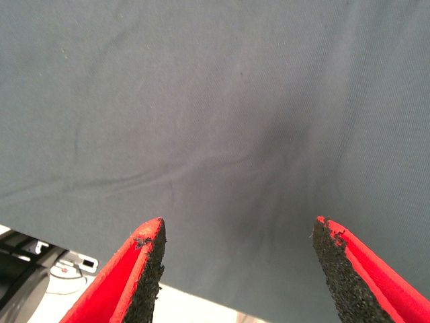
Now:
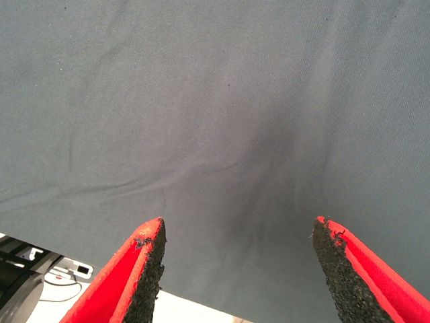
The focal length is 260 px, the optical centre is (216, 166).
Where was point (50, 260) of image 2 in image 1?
[55, 254]
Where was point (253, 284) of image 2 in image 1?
[263, 281]
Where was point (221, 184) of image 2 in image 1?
[232, 178]
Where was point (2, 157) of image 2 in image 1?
[6, 149]
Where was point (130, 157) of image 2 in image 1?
[137, 150]
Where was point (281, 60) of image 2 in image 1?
[297, 46]
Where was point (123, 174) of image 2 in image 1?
[131, 167]
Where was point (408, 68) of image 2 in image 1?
out of view
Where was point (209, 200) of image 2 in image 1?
[220, 194]
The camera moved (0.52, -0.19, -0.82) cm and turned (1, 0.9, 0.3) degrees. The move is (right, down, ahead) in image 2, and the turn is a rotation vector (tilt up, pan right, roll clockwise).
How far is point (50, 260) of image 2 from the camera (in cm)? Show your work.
Same point in image 1: (55, 254)
Lens distortion: small
Without the rotation = (55, 254) rotated by (-1, -0.9, -0.3) degrees = (49, 261)
Parallax in x = 49 − 50 = -1 px, too small to triangulate
Estimated depth ≈ 59.1 cm
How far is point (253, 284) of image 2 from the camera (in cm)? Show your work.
Same point in image 1: (263, 281)
Lens distortion: small
Without the rotation = (263, 281) rotated by (-1, -0.9, -0.3) degrees = (260, 286)
Parallax in x = 260 − 253 = 7 px, too small to triangulate
Estimated depth ≈ 24.1 cm
